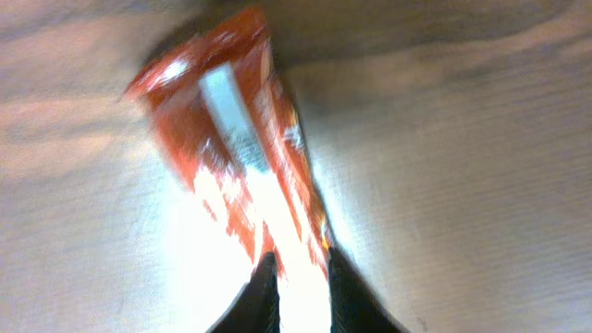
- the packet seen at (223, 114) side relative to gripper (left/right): left
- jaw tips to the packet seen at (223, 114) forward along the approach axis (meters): 0.03
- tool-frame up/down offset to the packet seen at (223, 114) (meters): up by 0.04
